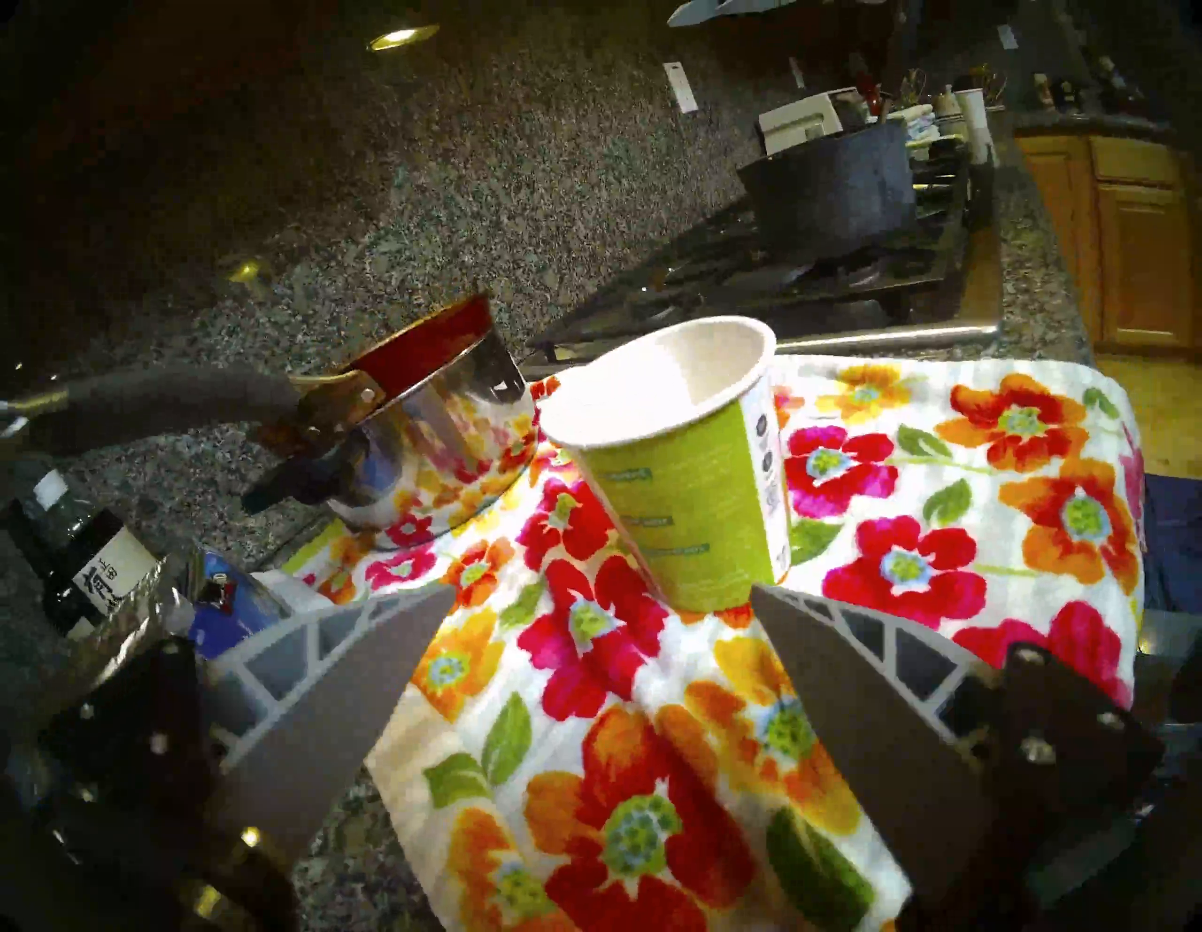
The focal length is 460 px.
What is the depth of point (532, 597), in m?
0.230
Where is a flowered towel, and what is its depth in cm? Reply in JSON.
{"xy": [594, 755], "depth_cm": 15.2}
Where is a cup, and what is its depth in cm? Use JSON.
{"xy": [665, 422], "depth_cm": 12.7}
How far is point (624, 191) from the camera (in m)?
0.784
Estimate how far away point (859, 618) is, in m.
0.081
